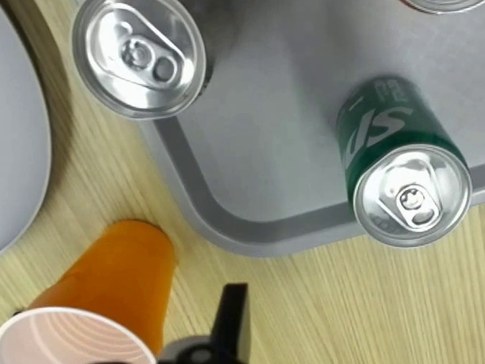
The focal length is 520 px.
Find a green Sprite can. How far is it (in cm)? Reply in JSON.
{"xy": [407, 171], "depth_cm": 23.4}
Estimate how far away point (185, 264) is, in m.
0.40
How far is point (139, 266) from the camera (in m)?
0.34
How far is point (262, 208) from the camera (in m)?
0.36
